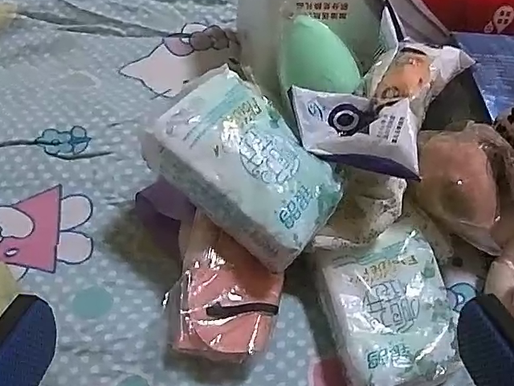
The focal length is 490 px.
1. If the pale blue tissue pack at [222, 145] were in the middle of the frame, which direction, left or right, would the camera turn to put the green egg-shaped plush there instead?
Right.
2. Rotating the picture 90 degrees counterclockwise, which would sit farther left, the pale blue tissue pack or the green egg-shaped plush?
The green egg-shaped plush.
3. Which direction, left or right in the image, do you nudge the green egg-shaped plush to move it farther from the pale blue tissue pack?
Right.
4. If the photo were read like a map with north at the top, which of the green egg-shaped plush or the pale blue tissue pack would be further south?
The pale blue tissue pack.
